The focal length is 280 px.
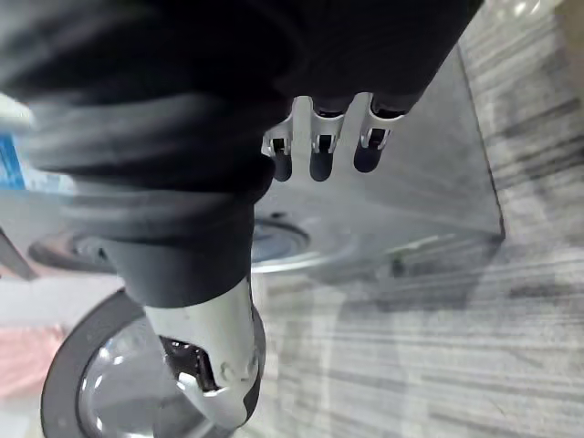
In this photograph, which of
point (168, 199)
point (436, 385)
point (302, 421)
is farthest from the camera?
point (302, 421)

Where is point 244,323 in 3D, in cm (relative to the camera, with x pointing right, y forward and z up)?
(-1.2, 7.5, -2.6)

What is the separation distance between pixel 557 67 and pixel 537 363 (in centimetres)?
46.9

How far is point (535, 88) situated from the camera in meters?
0.448

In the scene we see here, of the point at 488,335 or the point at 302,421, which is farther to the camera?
the point at 302,421

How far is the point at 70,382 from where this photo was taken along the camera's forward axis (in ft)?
1.220

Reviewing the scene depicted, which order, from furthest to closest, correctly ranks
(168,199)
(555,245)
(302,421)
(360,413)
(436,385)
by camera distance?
1. (302,421)
2. (360,413)
3. (436,385)
4. (555,245)
5. (168,199)

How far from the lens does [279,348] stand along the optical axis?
0.956m

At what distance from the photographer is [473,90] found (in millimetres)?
523

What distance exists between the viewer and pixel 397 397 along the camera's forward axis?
0.603m

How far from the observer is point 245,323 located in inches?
2.98

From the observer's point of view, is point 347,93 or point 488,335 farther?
point 488,335

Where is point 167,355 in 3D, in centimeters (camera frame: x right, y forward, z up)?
(-3.2, 7.5, -3.4)

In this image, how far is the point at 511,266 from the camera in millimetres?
462

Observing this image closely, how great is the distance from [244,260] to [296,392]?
0.953m

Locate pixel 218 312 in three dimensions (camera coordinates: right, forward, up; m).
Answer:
(-0.017, 0.068, -0.021)

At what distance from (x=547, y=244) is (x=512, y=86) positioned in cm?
27.5

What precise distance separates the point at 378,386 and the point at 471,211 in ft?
1.493

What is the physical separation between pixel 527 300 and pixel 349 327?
38.9 centimetres

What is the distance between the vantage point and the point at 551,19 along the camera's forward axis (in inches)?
16.92

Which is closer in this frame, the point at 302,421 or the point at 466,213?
the point at 466,213

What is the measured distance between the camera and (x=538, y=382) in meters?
0.424

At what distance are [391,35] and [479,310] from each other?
1.891 ft
